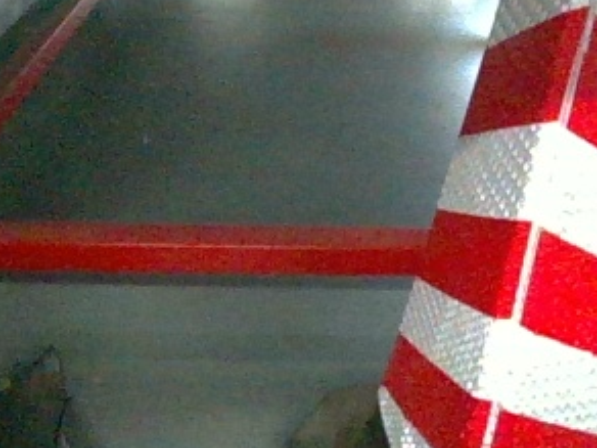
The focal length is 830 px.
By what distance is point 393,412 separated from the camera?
701 mm

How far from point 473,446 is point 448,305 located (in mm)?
99

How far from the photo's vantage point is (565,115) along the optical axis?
45.8 cm

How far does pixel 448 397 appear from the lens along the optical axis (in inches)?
23.15

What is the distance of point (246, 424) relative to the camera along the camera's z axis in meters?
0.857

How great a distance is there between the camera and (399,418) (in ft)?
2.258

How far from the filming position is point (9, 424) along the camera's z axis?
0.088m

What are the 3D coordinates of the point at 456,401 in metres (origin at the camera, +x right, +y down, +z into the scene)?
(0.111, 0.125, 0.576)

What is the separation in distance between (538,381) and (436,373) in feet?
0.317

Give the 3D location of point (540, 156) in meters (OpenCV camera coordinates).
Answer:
(0.140, -0.039, 0.473)

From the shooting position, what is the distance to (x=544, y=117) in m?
0.466

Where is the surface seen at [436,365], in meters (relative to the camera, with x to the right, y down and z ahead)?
(0.102, 0.105, 0.611)

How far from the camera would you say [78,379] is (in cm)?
91.6

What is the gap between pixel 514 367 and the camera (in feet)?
1.722
